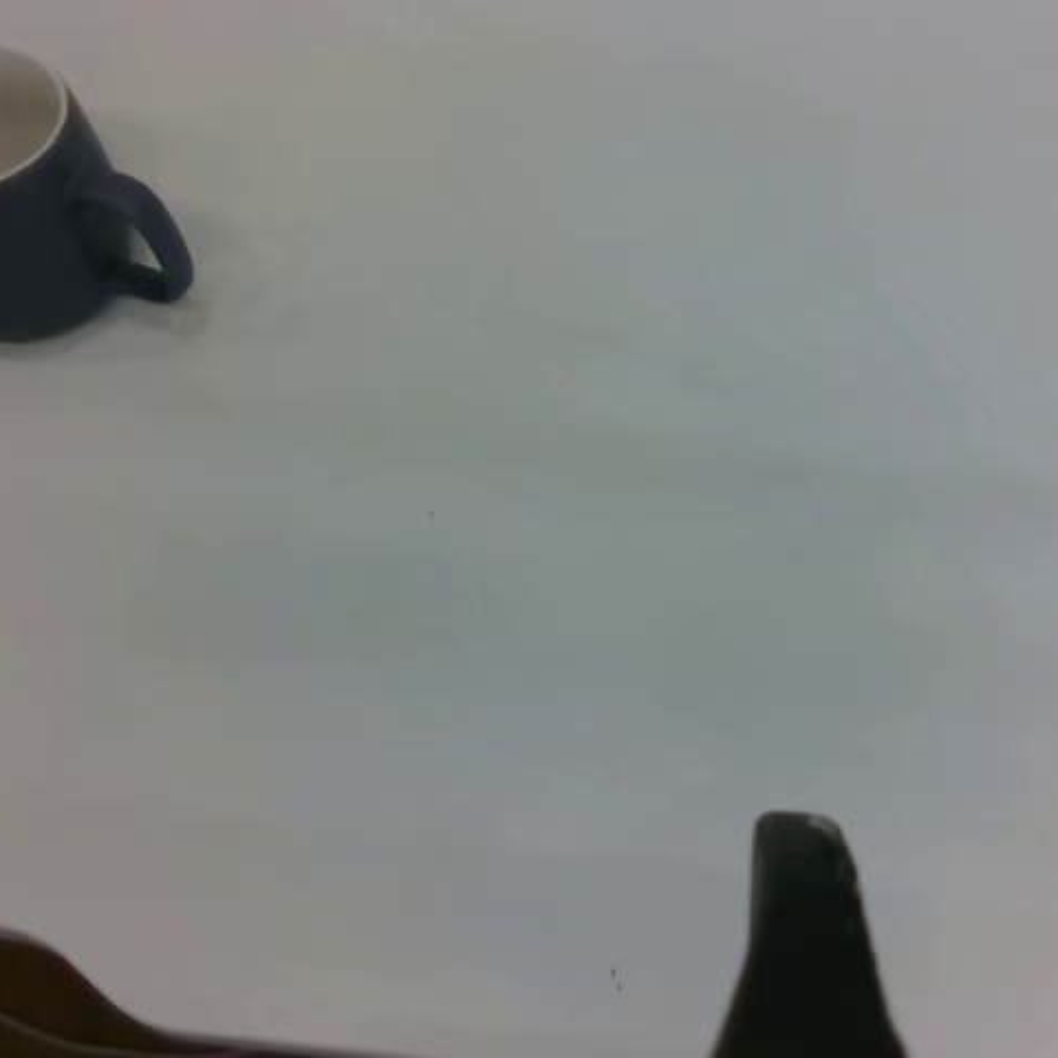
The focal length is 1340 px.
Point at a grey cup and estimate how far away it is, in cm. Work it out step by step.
Pixel: (1, 201)
Edge pixels: (40, 62), (40, 338)
Apparent size = 338 − 62 = 276 px
Real size ≈ 10.7 cm
Depth = focal length × real size / apparent size = 1340 × 10.7 / 276 = 51.9 cm
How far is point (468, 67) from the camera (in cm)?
64.4
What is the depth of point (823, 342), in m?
0.573
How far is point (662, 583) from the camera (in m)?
0.515
